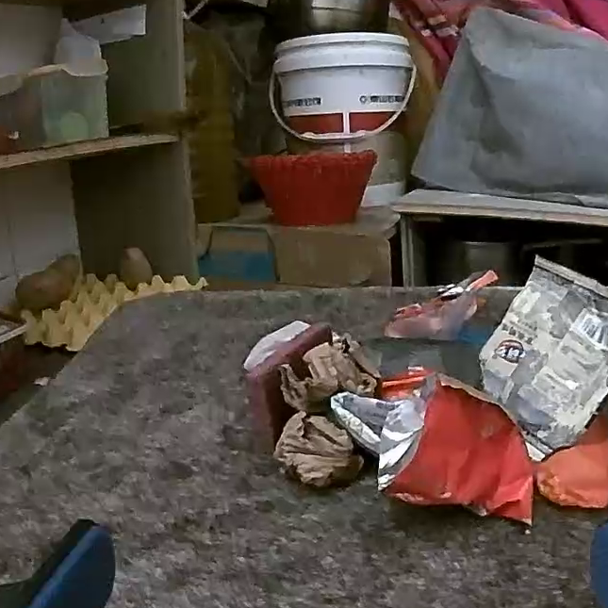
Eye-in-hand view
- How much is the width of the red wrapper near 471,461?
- 5.2 centimeters
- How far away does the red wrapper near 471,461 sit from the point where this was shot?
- 27.8 centimeters
